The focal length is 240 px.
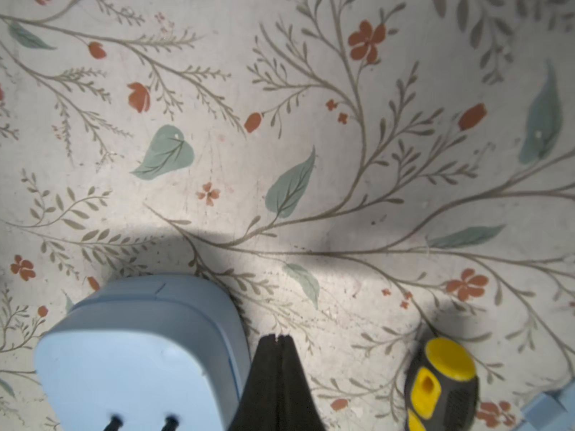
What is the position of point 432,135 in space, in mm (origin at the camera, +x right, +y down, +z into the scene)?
(57, -30, 97)

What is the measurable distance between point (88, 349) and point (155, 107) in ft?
0.334

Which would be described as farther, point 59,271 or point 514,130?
point 59,271

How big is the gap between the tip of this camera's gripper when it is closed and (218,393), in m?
0.035

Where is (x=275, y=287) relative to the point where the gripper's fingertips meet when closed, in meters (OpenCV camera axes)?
(-0.004, -0.014, 0.031)

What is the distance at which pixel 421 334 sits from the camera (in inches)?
4.92

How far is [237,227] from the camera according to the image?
11.9 cm

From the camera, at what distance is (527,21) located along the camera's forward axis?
8.4 cm

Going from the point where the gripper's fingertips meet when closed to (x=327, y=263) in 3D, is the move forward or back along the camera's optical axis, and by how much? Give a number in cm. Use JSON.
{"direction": "forward", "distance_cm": 2.3}

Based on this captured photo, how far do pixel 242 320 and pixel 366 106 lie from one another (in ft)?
0.384

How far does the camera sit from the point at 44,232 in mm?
134

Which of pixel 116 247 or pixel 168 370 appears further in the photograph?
pixel 116 247

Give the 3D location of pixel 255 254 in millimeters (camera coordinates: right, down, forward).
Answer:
(-17, 18, 122)

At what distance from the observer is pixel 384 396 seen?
13.9 cm

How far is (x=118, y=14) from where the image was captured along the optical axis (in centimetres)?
9.7

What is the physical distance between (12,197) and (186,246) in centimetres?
10.4

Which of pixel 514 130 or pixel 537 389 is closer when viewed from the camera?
pixel 514 130

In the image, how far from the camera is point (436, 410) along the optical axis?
0.106m

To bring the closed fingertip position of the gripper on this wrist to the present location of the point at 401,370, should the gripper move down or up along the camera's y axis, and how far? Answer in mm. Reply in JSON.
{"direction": "down", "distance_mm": 28}

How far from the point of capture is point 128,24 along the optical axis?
9.7 cm

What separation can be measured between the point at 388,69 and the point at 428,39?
0.61 inches

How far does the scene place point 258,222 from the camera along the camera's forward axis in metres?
0.117

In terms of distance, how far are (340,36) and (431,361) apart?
12.9 centimetres

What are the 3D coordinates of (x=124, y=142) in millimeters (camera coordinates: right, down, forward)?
(-78, -33, 113)

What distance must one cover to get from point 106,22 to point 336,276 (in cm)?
14.6
